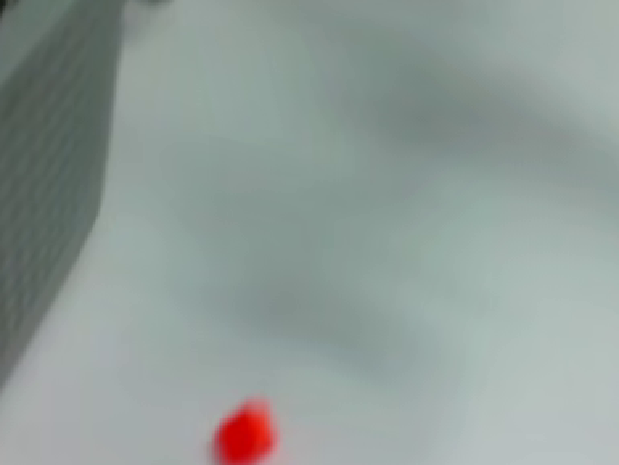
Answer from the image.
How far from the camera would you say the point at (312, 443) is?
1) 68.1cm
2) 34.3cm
2) 34.3cm
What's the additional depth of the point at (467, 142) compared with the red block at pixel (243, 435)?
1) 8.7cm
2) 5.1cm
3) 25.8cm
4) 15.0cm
4) 15.0cm
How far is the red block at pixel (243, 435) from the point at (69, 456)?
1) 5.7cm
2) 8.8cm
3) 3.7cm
1) 5.7cm
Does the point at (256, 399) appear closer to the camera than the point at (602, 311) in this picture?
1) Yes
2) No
1) Yes
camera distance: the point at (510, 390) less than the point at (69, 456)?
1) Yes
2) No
2) No
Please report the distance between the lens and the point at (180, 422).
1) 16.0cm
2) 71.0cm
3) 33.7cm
3) 33.7cm
